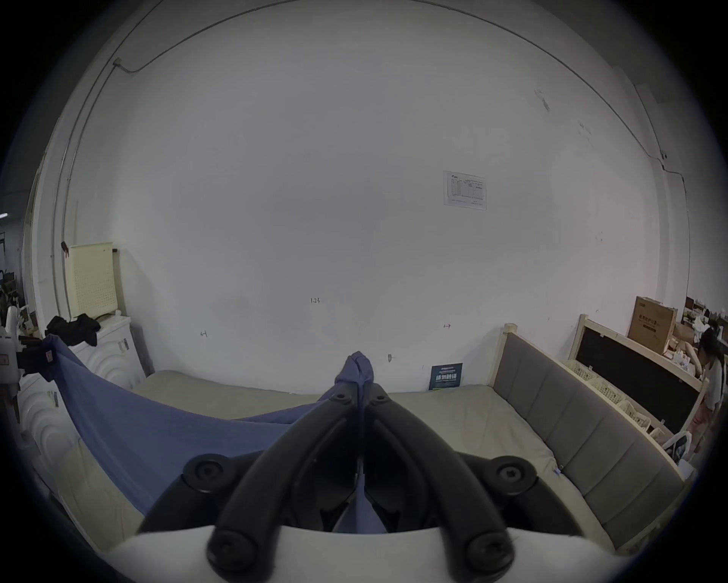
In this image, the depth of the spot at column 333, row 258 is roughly 89.1 centimeters.
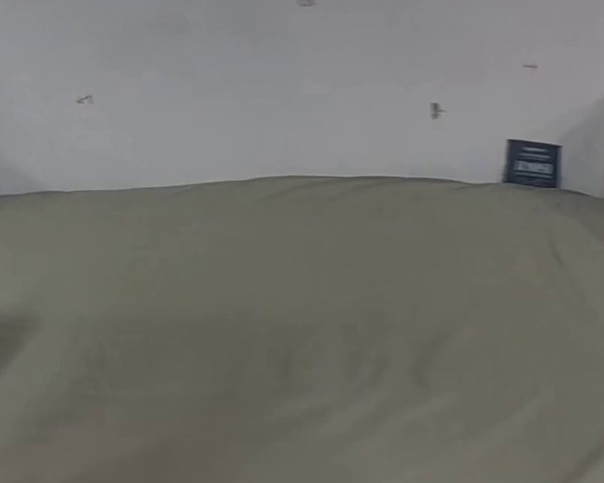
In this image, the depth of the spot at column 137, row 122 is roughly 115.4 centimeters.
